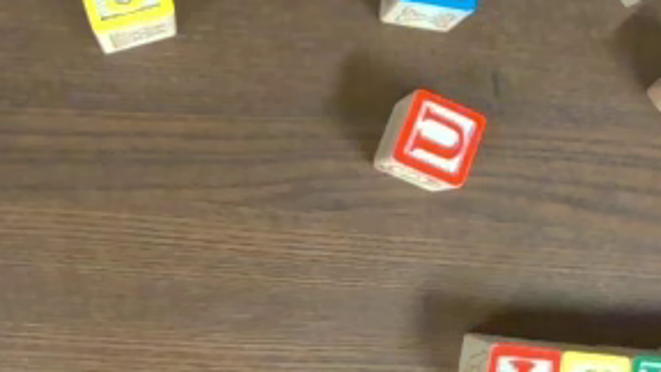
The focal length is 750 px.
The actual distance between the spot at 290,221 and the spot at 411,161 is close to 57 millimeters.
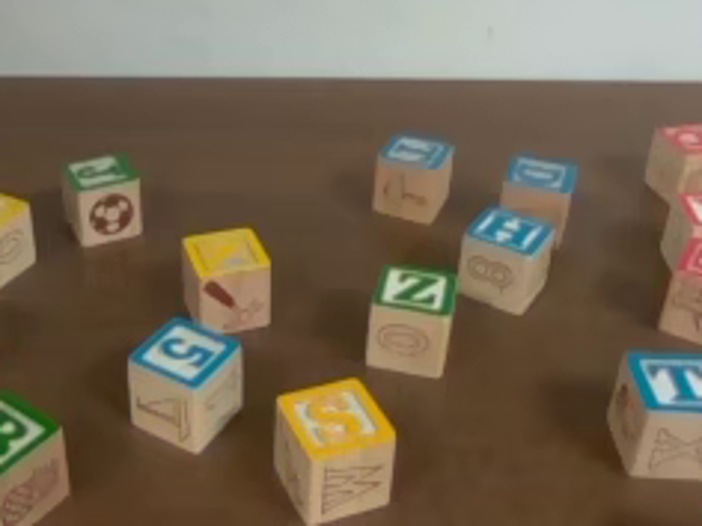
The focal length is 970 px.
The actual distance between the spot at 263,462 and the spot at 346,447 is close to 46 millimeters.
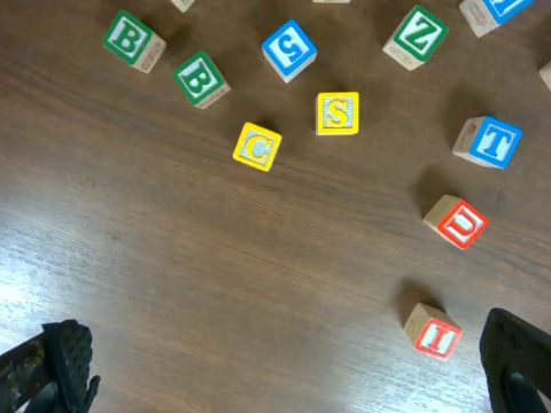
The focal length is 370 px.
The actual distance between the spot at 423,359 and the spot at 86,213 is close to 331 millimeters.
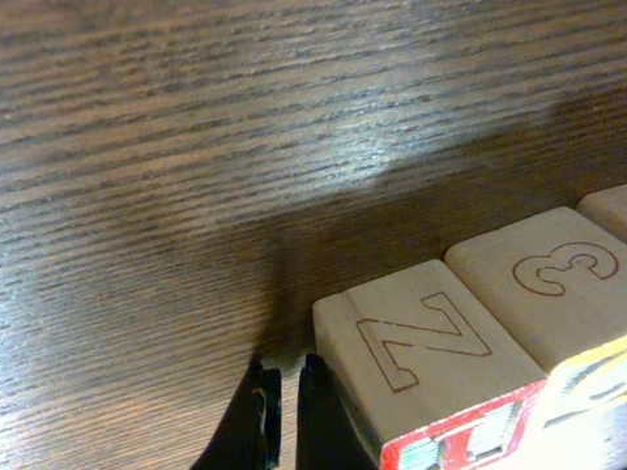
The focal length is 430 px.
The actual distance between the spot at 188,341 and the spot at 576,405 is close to 73 millimeters.
